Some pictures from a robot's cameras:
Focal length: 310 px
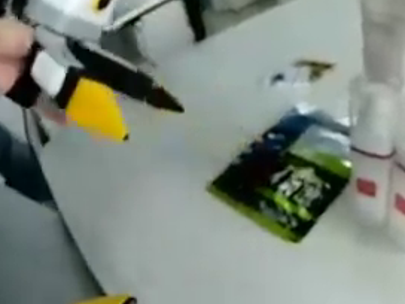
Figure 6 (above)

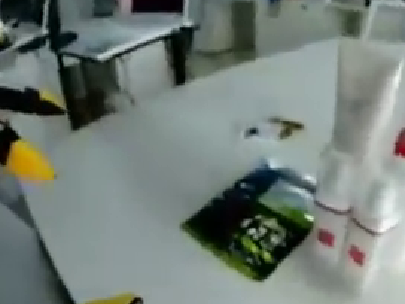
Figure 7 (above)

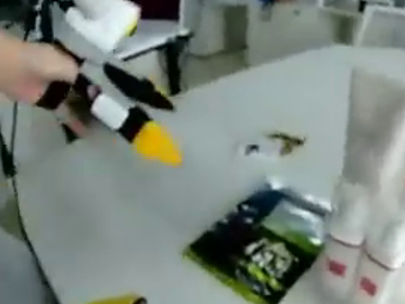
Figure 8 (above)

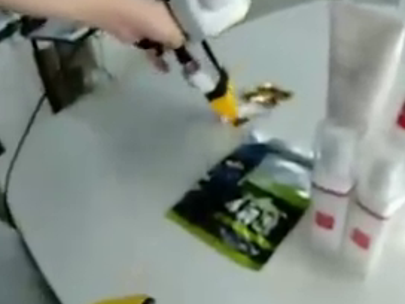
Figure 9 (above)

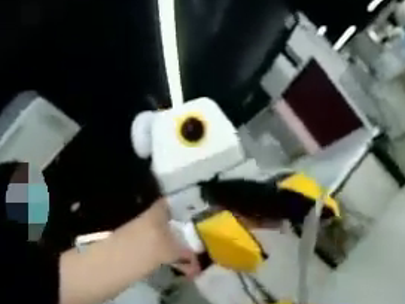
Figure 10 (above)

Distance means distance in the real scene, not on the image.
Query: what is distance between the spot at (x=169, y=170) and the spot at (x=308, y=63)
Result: 593 mm
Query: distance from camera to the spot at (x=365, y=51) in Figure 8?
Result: 1000 mm
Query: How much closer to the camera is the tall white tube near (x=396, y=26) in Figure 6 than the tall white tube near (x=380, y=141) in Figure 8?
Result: 44 mm
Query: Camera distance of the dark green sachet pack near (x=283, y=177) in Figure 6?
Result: 278 mm
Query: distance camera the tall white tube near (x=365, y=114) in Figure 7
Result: 196 mm
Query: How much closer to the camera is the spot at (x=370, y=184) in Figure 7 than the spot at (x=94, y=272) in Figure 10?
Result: 182 mm
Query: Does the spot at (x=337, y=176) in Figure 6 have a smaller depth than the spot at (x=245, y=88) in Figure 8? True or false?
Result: true
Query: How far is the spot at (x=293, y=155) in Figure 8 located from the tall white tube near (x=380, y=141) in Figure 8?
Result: 257 mm
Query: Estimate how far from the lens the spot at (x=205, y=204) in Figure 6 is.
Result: 291 mm
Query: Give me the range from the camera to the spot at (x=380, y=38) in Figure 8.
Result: 1559 mm
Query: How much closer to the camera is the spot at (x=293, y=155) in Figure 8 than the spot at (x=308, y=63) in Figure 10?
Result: 275 mm
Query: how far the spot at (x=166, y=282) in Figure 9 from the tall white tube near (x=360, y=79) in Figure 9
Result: 215 mm
